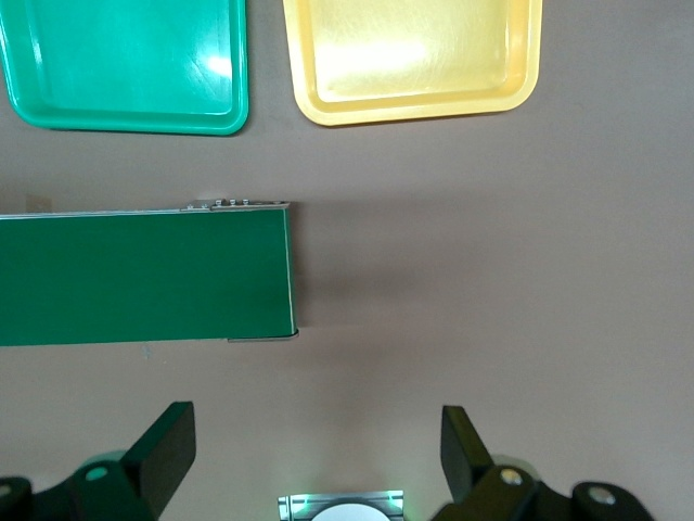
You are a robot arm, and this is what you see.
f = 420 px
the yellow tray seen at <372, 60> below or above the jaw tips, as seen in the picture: above
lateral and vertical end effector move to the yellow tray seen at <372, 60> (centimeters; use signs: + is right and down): [+3.9, -24.7]
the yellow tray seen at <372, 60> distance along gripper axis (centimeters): 32.9
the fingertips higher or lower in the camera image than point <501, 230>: lower
